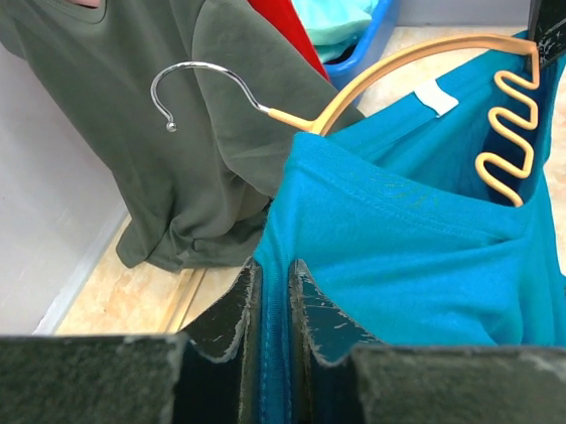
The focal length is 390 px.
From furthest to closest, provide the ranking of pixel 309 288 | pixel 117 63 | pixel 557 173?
pixel 557 173, pixel 117 63, pixel 309 288

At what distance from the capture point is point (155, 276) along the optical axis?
67.2cm

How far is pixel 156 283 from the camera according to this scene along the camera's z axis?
0.664 metres

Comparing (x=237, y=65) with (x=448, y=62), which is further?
(x=448, y=62)

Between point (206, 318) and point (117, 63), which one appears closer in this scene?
point (206, 318)

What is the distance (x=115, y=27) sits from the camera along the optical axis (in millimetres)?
341

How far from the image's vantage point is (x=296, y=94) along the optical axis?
11.45 inches

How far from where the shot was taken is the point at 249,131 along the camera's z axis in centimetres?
32.4

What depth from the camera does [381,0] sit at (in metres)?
0.624

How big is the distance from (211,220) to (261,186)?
9.22 inches

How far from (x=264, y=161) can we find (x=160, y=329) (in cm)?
39.4

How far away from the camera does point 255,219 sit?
0.620m

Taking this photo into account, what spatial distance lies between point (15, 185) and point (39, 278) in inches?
6.85

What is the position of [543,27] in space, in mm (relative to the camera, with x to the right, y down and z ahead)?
(196, -139, 300)

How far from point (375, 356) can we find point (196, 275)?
62.4cm

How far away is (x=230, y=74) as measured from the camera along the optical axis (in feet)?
0.899

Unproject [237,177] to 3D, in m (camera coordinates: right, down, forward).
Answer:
(-0.046, -0.034, 0.396)

